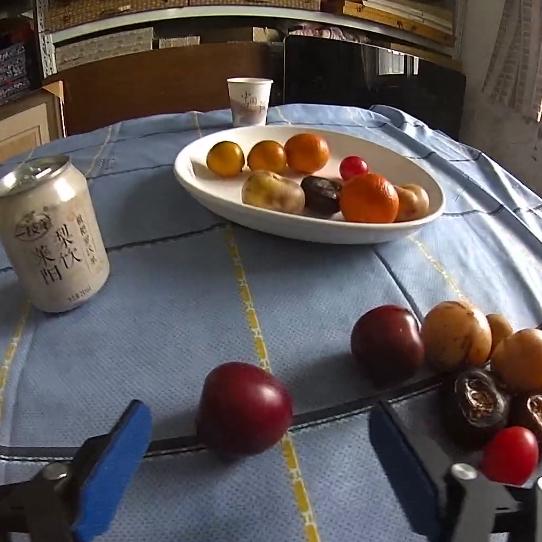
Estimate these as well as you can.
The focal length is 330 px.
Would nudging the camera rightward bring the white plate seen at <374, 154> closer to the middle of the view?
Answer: Yes.
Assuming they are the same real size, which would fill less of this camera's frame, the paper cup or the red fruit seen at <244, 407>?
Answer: The paper cup.
